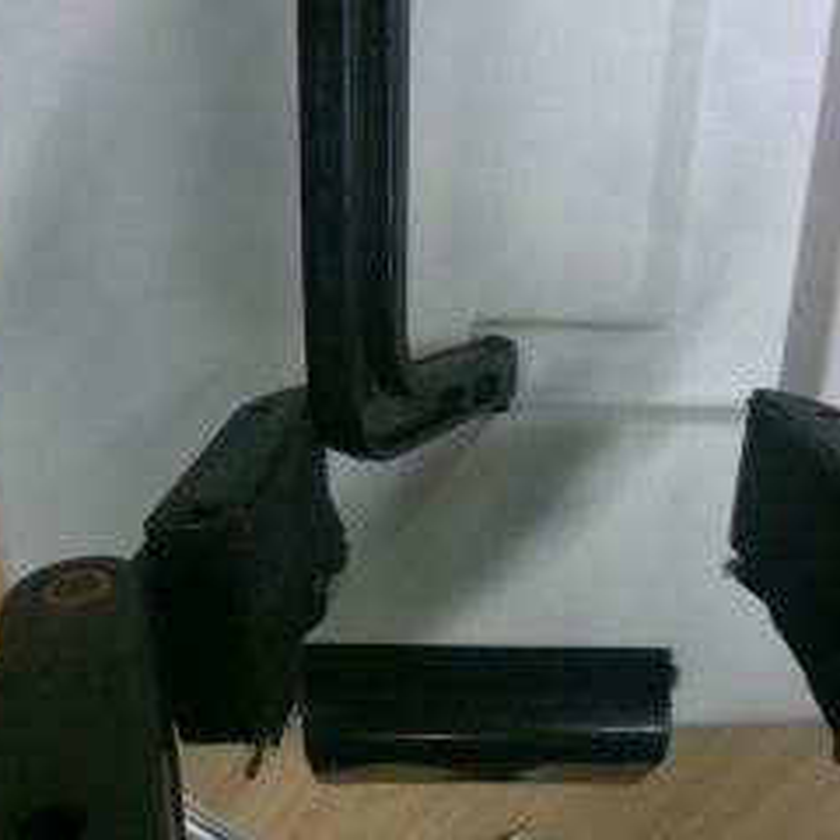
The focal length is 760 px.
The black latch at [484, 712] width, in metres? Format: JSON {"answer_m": 0.024}
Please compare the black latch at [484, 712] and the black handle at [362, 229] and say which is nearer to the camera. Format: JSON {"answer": "black handle"}
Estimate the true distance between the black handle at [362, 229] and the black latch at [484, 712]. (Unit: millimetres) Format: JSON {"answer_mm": 97}
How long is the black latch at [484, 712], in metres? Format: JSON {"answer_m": 0.067}
